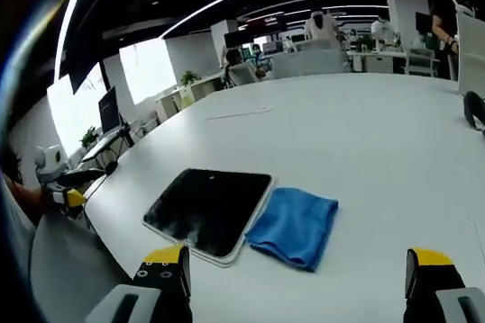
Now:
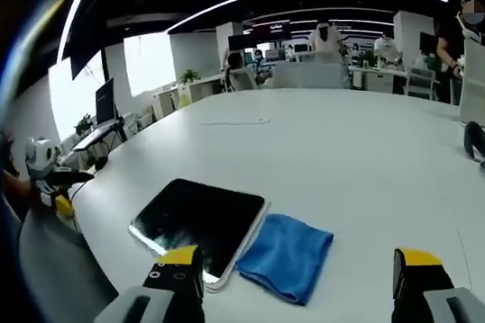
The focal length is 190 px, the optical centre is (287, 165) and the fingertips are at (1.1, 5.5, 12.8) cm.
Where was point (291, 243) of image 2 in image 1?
[297, 212]
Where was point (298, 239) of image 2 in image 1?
[304, 208]
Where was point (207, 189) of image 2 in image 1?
[217, 174]
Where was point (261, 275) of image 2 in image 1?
[271, 243]
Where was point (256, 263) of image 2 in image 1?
[265, 232]
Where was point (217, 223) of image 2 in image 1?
[227, 203]
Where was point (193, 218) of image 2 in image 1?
[204, 202]
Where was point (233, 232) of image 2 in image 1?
[242, 210]
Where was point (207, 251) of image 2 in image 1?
[215, 232]
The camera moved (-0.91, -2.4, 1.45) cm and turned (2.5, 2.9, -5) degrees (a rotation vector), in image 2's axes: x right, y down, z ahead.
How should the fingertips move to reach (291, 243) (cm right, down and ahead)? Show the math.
In image 1: (297, 212)
Lens distortion: too large to triangulate
Depth by eye ≈ 20.6 cm
Right of the camera ≈ 0.4 cm
Down from the camera ≈ 9.0 cm
Offset = (right, down, depth) − fingertips = (0.4, 9.0, 20.6) − (1.1, 5.5, 12.8) = (-0.7, 3.5, 7.8) cm
Between the fingers? no
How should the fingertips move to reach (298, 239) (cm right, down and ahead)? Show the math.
In image 1: (304, 208)
Lens distortion: too large to triangulate
Depth by eye ≈ 21.0 cm
Right of the camera ≈ 1.3 cm
Down from the camera ≈ 8.7 cm
Offset = (right, down, depth) − fingertips = (1.3, 8.7, 21.0) − (1.1, 5.5, 12.8) = (0.2, 3.2, 8.2) cm
Between the fingers? no
